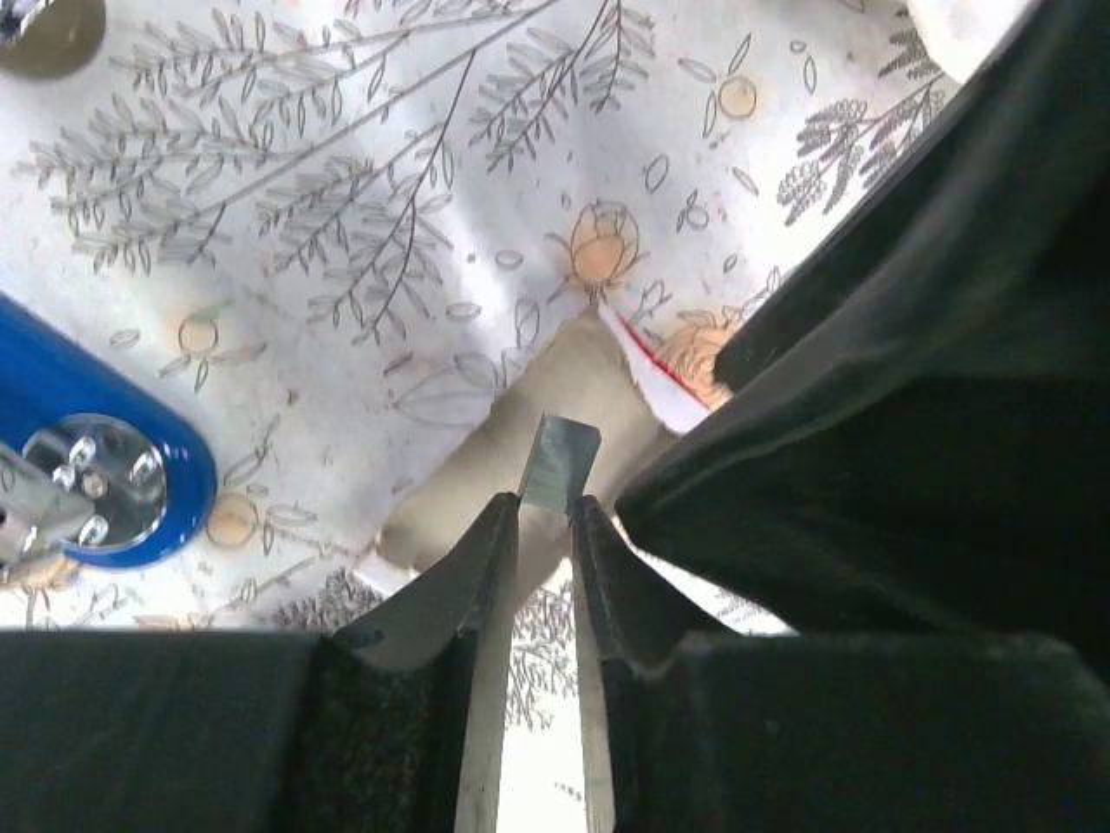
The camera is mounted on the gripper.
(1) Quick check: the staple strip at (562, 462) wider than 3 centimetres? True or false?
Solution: False.
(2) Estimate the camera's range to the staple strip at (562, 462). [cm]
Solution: 15.3
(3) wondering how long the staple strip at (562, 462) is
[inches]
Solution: 0.9
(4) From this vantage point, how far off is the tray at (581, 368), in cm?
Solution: 16.0
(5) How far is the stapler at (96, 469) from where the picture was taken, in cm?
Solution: 13.7
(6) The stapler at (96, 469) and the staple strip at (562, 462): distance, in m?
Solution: 0.097
